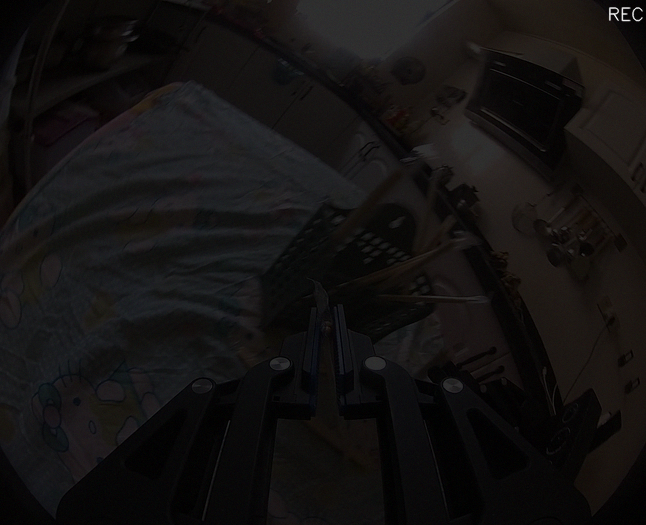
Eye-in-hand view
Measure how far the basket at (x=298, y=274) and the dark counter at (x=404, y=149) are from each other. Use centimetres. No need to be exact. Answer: 105 cm
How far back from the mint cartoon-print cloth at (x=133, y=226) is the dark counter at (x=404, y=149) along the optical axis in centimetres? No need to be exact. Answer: 84 cm
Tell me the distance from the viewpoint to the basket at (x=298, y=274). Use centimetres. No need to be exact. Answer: 22 cm
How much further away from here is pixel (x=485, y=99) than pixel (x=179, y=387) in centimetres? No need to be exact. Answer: 100 cm
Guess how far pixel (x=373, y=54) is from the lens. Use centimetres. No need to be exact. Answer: 157 cm
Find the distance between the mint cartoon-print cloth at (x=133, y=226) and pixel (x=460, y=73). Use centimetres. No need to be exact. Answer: 261 cm
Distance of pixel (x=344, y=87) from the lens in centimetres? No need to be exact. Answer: 163 cm
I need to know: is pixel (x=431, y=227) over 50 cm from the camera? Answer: yes
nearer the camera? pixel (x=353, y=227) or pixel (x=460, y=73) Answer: pixel (x=353, y=227)
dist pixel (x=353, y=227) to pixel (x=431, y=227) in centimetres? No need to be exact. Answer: 71 cm
